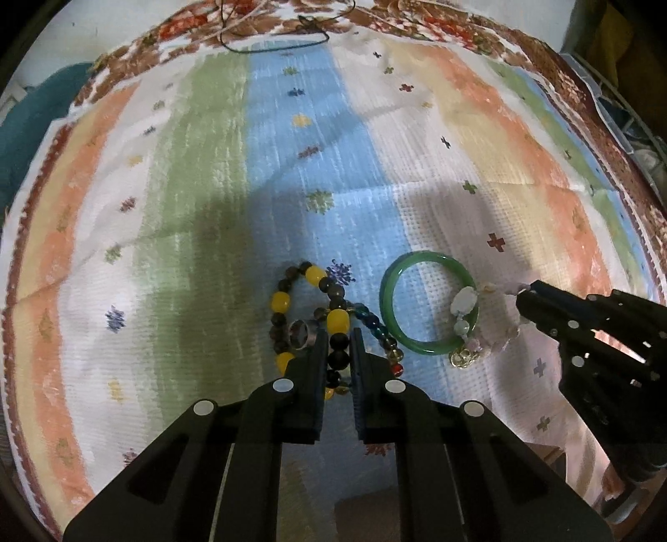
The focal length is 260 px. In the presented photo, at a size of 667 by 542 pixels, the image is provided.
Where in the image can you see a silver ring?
(301,334)

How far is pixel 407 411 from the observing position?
64 mm

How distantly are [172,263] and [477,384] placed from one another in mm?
244

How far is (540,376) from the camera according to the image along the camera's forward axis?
152mm

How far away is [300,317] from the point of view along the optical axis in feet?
0.538

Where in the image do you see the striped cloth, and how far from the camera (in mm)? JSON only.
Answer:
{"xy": [292, 167], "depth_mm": 201}

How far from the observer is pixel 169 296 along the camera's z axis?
158 millimetres

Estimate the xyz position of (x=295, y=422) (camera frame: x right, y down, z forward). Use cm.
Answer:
(-1.2, 4.3, 6.5)

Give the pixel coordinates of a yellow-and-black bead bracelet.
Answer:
(292, 302)

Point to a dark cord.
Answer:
[275,42]

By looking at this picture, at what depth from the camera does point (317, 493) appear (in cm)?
12.2

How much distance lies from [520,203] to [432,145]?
4.33 inches

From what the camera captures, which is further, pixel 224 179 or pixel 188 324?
pixel 224 179

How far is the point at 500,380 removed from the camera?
0.153 meters

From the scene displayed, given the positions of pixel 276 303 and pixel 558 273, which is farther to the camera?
pixel 558 273

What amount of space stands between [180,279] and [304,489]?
170 mm

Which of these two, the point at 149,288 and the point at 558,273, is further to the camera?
the point at 558,273

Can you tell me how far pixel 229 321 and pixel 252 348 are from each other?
25mm

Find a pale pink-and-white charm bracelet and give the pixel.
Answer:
(492, 321)

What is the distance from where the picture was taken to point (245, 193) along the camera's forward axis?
191mm

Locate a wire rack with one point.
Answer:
(634, 125)

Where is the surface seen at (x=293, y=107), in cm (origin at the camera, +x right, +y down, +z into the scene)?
(-4.8, -18.1, 23.2)

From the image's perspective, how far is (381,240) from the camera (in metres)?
0.184
